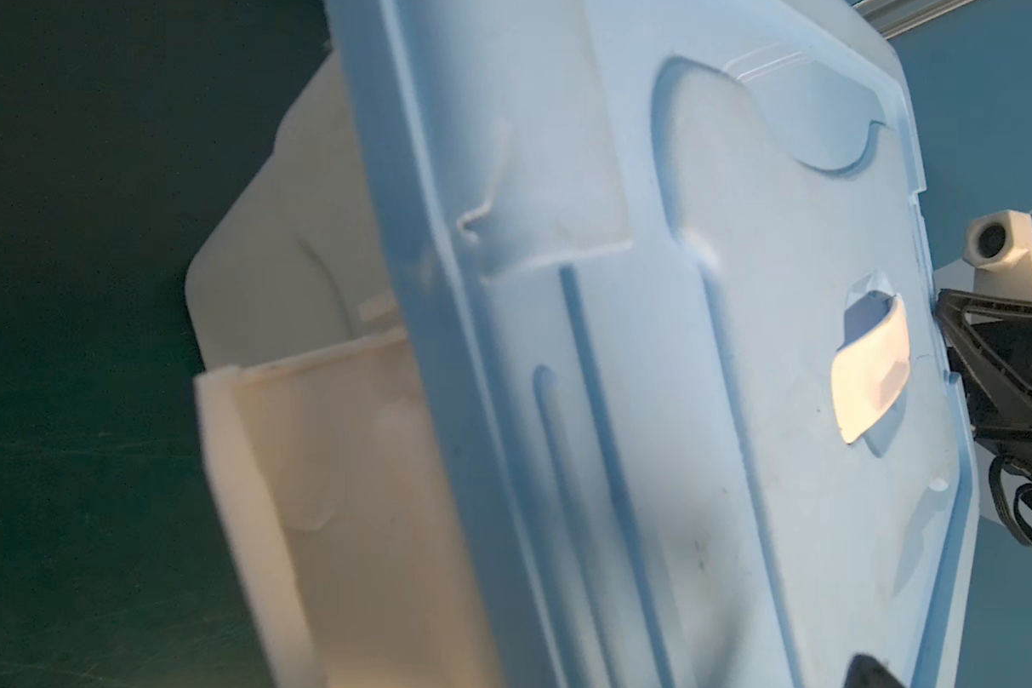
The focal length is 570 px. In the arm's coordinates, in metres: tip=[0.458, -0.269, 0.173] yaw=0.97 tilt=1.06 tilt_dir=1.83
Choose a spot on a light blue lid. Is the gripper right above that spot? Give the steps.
Light blue lid: at (633, 107)
Spot straight below the gripper: (585, 682)
Error right in the image ≈ -0.011 m (measured in the arm's xy plane; from this camera angle, the point appears right of the landing spot)
Error up in the image ≈ 0.086 m
Image right, in the arm's axes = (cos(yaw), sin(yaw)) = (cos(0.97), sin(0.97)) = (0.565, 0.825)
Image up, in the arm's axes = (-sin(yaw), cos(yaw)) = (-0.825, 0.565)
Move = error right · image right + error up · image up = -0.011 · (0.565, 0.825) + 0.086 · (-0.825, 0.565) = (-0.077, 0.040) m
Target = tip + move = (0.458, -0.269) + (-0.077, 0.040) = (0.381, -0.229) m
Length of the move = √((-0.077)² + 0.040²) = 0.087 m
Lined up (within 0.02 m)? 0.087 ≥ 0.02, so no
